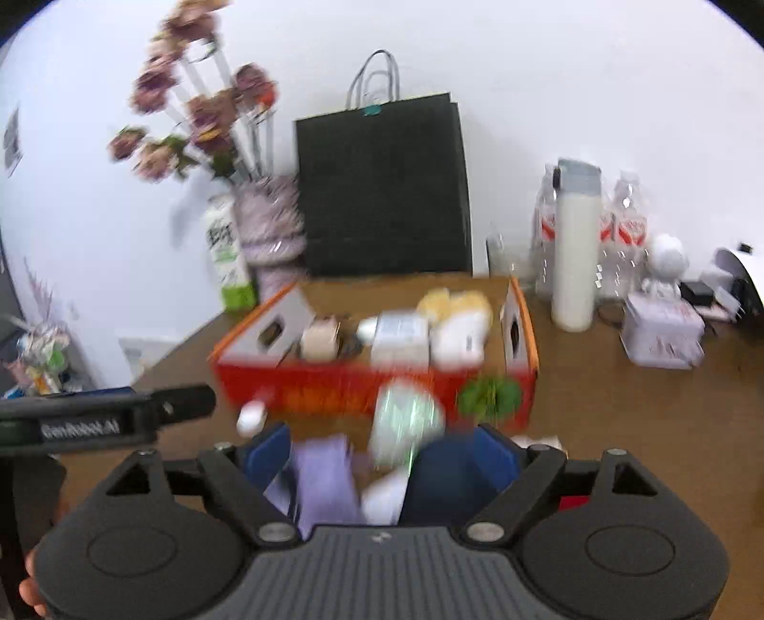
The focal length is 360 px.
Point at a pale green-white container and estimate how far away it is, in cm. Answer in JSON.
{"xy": [406, 420], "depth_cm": 26.3}
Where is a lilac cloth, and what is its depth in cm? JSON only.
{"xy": [325, 482], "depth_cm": 27.0}
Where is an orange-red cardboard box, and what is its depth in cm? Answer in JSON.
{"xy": [334, 389], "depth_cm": 32.1}
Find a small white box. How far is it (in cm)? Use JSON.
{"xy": [662, 334], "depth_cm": 33.1}
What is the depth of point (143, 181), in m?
0.703
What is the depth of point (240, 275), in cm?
63.0
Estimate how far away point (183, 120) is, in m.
0.583
